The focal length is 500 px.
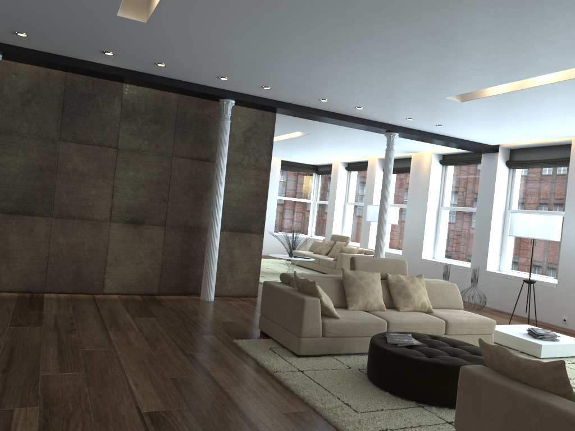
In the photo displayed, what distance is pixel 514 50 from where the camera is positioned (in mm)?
4383

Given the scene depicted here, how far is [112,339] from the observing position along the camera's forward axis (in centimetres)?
473

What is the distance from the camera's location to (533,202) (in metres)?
8.96

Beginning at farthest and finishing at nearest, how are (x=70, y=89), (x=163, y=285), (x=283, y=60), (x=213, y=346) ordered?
(x=163, y=285)
(x=70, y=89)
(x=283, y=60)
(x=213, y=346)

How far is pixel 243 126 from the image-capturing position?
24.8ft

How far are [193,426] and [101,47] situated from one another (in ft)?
14.1

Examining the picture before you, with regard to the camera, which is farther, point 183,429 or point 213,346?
point 213,346

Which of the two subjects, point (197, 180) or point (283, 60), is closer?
point (283, 60)

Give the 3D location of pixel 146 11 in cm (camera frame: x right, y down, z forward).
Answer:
(-131, -190, 464)

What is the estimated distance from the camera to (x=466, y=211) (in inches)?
406

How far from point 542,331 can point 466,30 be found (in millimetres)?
3829

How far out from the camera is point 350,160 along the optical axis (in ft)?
45.6

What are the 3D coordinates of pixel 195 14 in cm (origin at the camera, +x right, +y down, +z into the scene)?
(-79, -174, 431)

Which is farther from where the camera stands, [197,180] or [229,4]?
[197,180]

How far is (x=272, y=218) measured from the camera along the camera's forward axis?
50.1ft

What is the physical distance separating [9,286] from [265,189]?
12.3ft

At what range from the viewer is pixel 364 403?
145 inches

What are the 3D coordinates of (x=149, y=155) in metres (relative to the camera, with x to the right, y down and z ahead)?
(-1.94, -0.85, 6.98)

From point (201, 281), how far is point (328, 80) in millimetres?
3452

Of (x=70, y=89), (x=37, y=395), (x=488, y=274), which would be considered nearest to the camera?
(x=37, y=395)

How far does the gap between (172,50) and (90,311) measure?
311 centimetres

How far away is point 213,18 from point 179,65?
174cm

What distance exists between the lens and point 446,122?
24.9 feet
